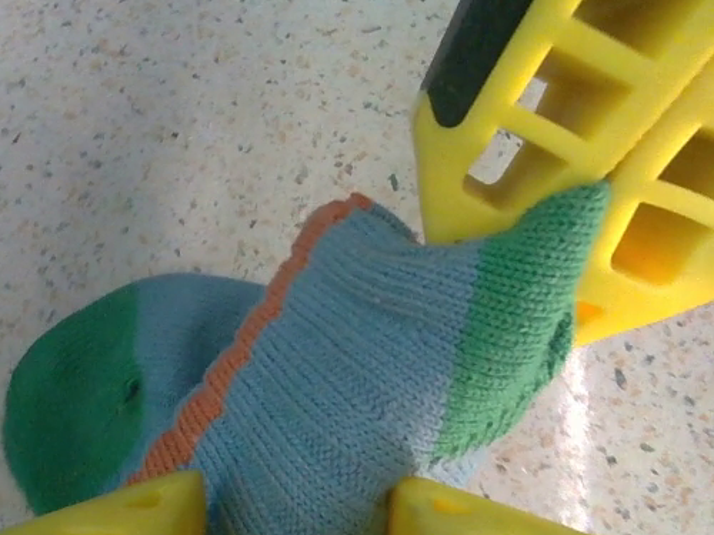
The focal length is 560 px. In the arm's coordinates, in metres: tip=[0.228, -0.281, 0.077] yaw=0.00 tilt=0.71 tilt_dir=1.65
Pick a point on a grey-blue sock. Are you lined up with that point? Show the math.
Grey-blue sock: pixel (329, 391)
Spot straight below the gripper: (293, 508)
Offset right in the image ≈ 0.006 m
Offset up in the image ≈ 0.019 m
Image right, in the arm's axes = (cos(yaw), sin(yaw)) = (cos(0.00), sin(0.00)) = (1.000, 0.000)
Image up, in the arm's axes = (-sin(yaw), cos(yaw)) = (0.000, 1.000)
Move = offset right * image right + offset up * image up = 0.006 * (1.000, 0.000) + 0.019 * (0.000, 1.000) = (0.006, 0.019) m
Goal = tip + move = (0.228, -0.281) + (0.006, 0.019) = (0.234, -0.262) m
Distance to move = sqrt(0.006^2 + 0.019^2) = 0.01992 m
Lined up (within 0.02 m)? 0.01992 < 0.02, so yes
